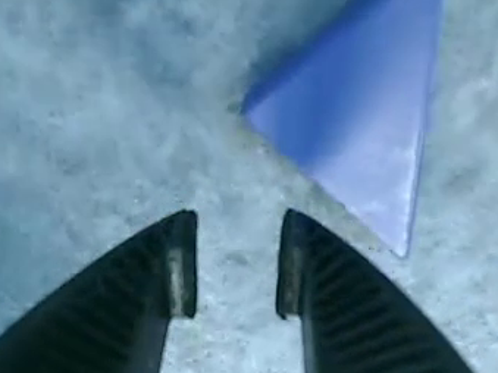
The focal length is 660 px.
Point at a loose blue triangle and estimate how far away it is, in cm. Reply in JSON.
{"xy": [360, 102], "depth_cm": 12.3}
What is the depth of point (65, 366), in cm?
8.6
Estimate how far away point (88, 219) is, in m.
0.151
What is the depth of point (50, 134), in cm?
14.1
